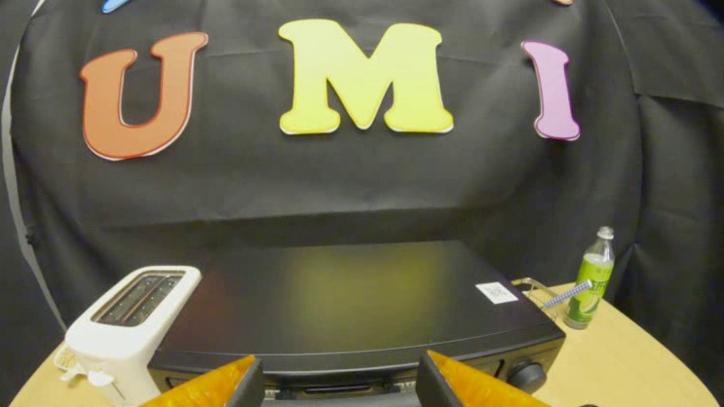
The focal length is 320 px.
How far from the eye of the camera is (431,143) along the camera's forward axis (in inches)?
24.19

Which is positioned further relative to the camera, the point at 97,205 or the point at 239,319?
the point at 97,205

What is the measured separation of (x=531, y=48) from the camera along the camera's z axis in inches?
24.12

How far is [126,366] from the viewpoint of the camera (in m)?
0.189

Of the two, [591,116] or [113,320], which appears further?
[591,116]

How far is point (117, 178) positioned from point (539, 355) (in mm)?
729

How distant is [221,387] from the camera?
0.097 metres

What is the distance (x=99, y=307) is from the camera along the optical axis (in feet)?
0.834

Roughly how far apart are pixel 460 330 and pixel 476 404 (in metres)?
0.136

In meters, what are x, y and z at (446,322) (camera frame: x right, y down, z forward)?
(0.067, 0.103, 0.224)

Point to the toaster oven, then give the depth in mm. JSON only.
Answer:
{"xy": [353, 312], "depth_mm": 242}

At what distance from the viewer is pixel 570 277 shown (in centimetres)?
73.8

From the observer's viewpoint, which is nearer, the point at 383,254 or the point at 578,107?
the point at 383,254

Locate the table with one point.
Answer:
(626, 380)

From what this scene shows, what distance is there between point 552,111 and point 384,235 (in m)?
0.532

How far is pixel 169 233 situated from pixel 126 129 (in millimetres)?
265

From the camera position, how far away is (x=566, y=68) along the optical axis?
0.631 meters

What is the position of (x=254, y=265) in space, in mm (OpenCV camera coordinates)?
(-117, 76, 329)

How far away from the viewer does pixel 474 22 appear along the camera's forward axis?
615mm
